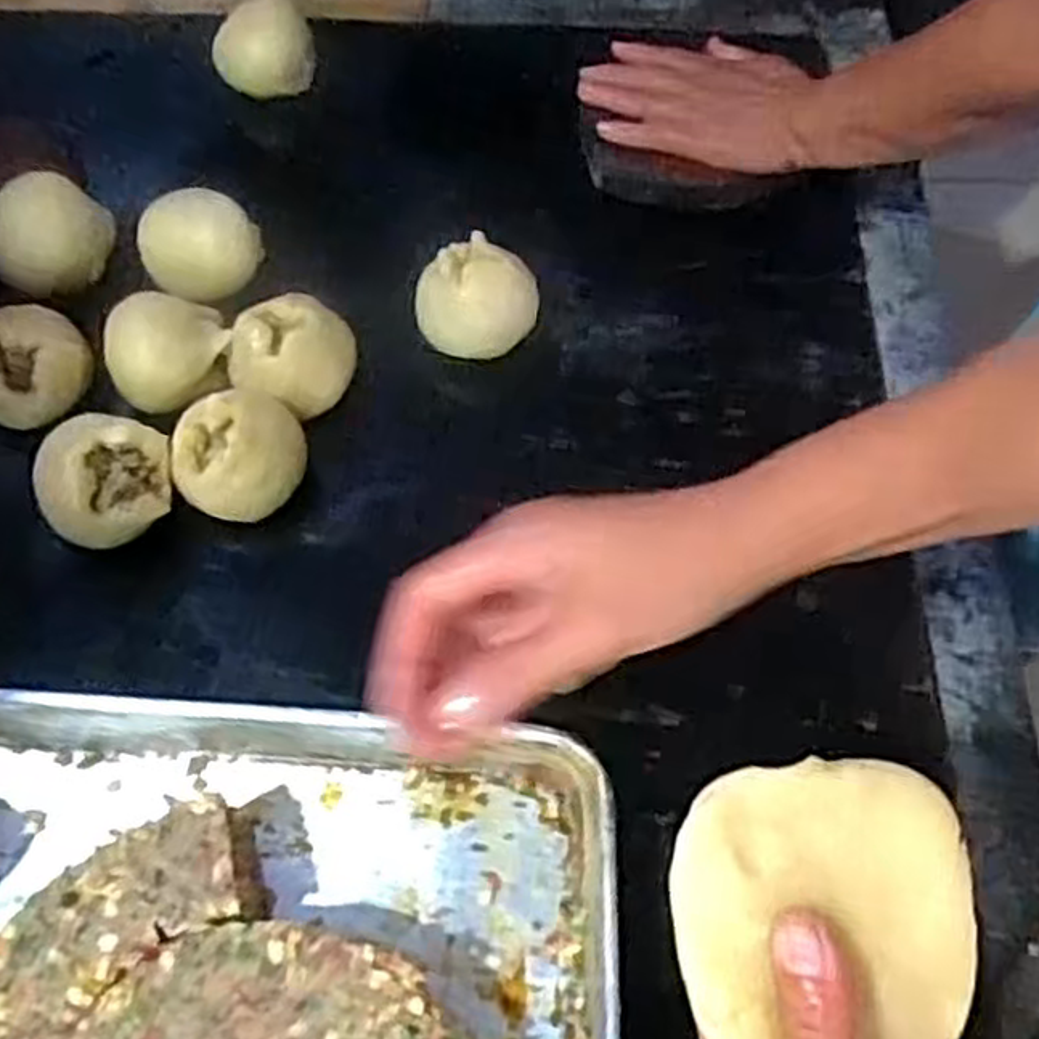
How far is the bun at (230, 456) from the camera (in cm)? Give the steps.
Edge pixels: (170, 456), (308, 456)
Physical size: about 8.0 cm
Apparent size = 308 - 170 = 138 px
Focal length: about 1060 px
Depth = focal length * physical size / apparent size = 1060 * 8.0 / 138 = 61.4 cm
